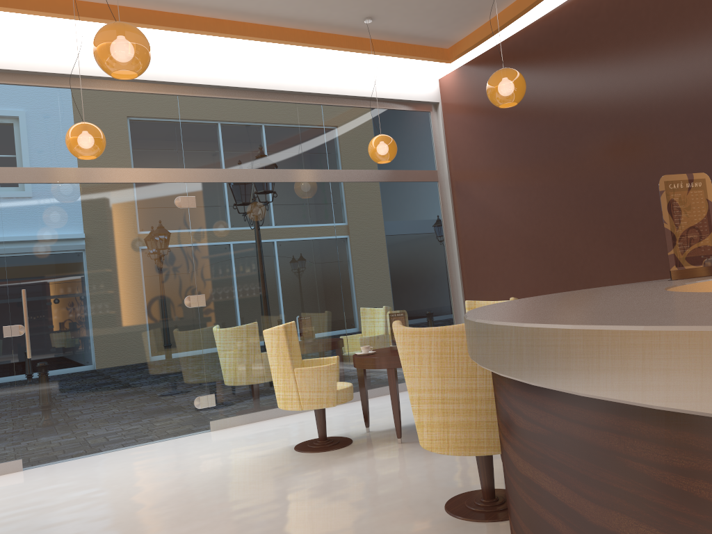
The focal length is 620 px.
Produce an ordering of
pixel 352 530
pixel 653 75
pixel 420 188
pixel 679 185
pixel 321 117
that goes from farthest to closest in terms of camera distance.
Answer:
pixel 420 188 > pixel 321 117 > pixel 653 75 > pixel 352 530 > pixel 679 185

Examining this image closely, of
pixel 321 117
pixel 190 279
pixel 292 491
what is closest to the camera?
pixel 292 491

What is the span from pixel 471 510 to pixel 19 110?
507 centimetres

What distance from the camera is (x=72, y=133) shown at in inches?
188

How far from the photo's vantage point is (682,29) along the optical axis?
191 inches

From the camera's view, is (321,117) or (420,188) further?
(420,188)

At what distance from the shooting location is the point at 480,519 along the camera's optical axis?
3047mm

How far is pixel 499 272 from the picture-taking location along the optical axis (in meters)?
7.14

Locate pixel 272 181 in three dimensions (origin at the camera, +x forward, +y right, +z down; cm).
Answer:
(668, -90, -92)

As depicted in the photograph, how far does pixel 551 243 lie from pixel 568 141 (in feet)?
3.42

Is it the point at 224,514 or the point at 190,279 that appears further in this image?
the point at 190,279

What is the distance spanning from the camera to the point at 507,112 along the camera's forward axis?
683 centimetres

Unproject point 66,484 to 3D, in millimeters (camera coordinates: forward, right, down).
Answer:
(4669, -2193, 1645)

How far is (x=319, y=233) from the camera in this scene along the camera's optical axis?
272 inches

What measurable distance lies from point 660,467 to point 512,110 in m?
6.42

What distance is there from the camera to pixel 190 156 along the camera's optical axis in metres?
6.27

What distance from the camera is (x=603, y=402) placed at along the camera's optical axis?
35.3 inches

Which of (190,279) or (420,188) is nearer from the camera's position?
(190,279)

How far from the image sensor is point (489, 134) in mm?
7110

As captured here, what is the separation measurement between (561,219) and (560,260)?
1.38ft

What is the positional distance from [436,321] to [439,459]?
3.45m

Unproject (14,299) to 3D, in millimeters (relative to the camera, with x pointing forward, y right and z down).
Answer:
(5381, -2976, 282)

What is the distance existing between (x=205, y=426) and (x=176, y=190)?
2364mm
